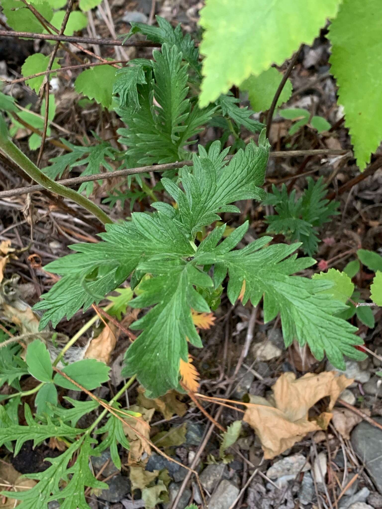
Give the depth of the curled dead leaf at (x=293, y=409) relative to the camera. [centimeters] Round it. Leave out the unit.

29

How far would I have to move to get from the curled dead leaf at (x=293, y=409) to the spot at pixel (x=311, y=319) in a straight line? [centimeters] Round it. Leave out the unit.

11

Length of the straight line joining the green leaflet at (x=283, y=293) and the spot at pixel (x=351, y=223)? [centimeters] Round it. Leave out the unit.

16

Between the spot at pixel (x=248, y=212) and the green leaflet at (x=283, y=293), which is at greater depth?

spot at pixel (x=248, y=212)

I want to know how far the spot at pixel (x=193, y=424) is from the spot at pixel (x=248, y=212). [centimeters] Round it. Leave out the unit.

14

